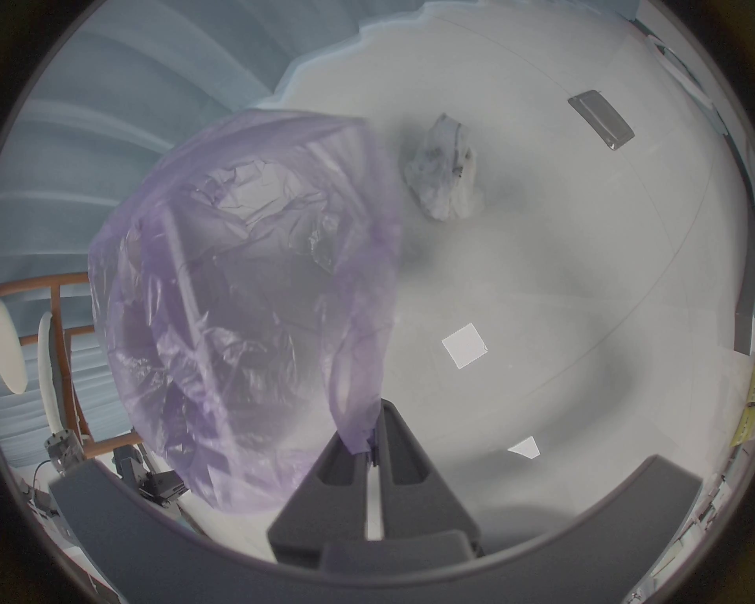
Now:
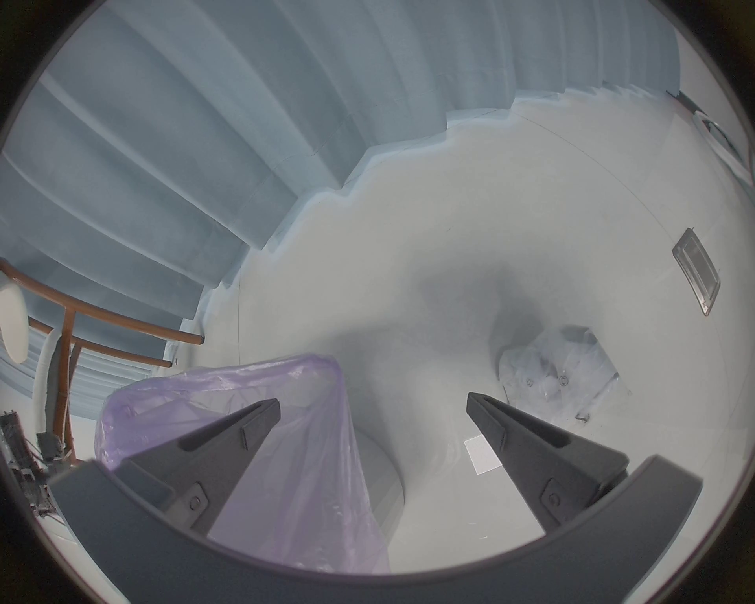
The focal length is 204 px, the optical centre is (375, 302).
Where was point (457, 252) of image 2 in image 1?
[369, 114]
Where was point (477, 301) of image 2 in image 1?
[386, 141]
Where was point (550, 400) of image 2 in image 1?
[437, 172]
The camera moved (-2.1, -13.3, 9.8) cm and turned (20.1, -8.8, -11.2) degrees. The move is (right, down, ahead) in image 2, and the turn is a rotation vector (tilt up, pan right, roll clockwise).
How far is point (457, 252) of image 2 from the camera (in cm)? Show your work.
Same point in image 1: (369, 114)
Lens distortion: too large to triangulate
Depth: about 26.0 cm
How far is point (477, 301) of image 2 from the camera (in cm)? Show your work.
Same point in image 1: (386, 141)
Lens distortion: too large to triangulate
Depth: about 23.0 cm
